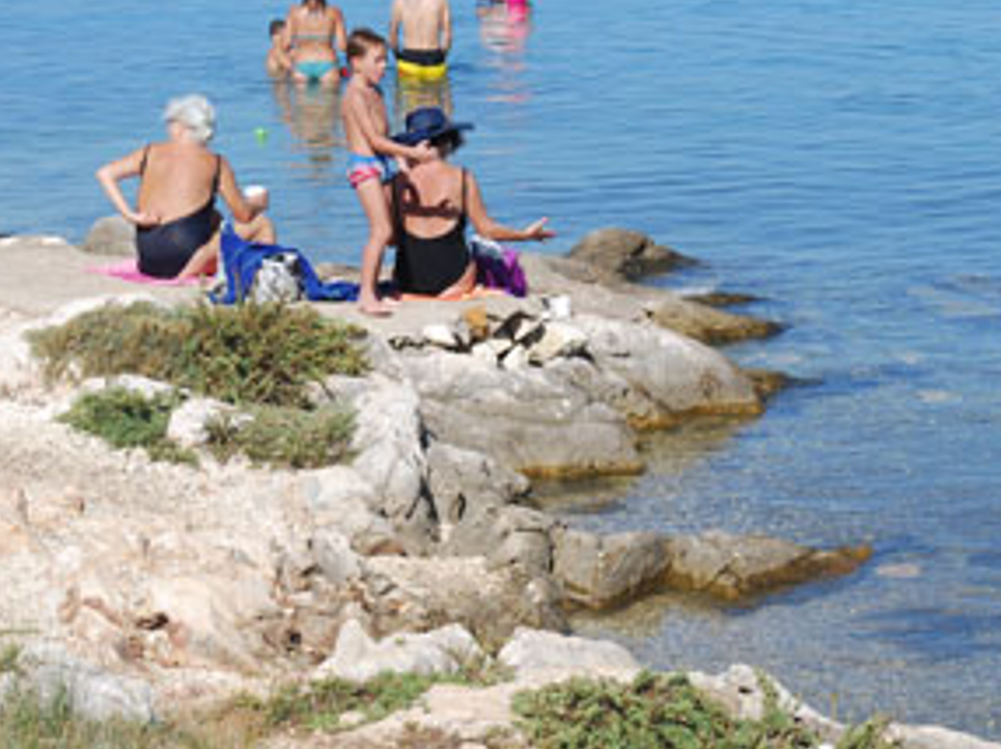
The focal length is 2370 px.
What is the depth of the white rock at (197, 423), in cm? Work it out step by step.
Endpoints: (167, 422), (229, 422)
True size ≈ 29.7 cm
Size in the image = 229 - 167 = 62 px
Distance = focal length * true size / size in the image = 2370 * 29.7 / 62 = 1135.3 cm
